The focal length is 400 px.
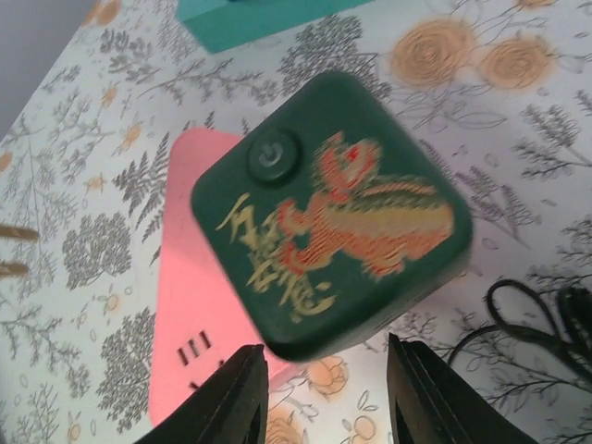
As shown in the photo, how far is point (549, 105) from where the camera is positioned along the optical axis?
158mm

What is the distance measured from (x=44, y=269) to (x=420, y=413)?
30.1cm

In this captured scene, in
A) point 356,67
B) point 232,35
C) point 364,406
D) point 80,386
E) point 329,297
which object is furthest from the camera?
point 232,35

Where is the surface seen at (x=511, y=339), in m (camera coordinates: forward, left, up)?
(0.139, -0.080, -0.043)

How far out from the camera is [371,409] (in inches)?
6.14

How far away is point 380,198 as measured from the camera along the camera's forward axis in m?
0.085

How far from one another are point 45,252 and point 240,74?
192 millimetres

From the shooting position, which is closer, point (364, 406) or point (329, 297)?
point (329, 297)

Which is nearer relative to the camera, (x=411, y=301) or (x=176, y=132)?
(x=411, y=301)

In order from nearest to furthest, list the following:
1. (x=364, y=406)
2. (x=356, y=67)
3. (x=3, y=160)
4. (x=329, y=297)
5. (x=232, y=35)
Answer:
(x=329, y=297), (x=364, y=406), (x=356, y=67), (x=232, y=35), (x=3, y=160)

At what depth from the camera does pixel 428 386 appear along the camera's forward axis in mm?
71

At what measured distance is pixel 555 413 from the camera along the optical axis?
0.126m

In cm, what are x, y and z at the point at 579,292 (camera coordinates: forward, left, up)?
(11.3, -8.6, -2.1)

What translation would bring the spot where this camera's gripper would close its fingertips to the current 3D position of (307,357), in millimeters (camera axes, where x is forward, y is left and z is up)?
(-4, 7, 4)

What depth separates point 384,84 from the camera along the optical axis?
0.667 feet

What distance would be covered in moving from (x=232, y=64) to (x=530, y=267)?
217 millimetres

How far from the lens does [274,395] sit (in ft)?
0.585

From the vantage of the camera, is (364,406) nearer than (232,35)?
Yes

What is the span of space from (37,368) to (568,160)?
0.318 m

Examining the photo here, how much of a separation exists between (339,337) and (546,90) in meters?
0.148

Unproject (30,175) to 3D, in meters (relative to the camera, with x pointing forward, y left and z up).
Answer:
(0.347, 0.220, 0.039)

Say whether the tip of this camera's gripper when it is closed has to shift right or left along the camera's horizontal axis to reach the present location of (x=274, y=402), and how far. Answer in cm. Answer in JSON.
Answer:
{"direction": "left", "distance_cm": 1.9}

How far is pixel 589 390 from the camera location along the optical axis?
12.3 centimetres

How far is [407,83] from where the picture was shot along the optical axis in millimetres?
197

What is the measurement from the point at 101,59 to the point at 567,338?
1.273ft

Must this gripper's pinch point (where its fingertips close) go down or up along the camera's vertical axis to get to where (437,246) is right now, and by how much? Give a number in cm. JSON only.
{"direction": "up", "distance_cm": 3.0}

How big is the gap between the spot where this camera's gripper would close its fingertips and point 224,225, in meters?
0.044
